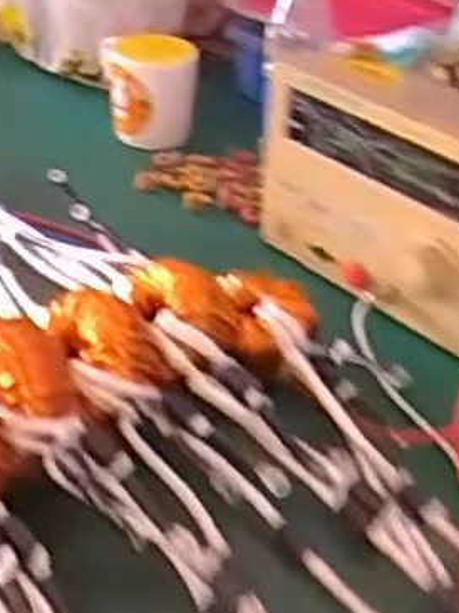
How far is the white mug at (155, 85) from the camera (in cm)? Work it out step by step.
Edges: (149, 32), (149, 152)
Real size ≈ 12.2 cm
Apparent size = 152 − 32 = 120 px
Focal length ≈ 980 px
Distance = focal length × real size / apparent size = 980 × 12.2 / 120 = 99.6 cm
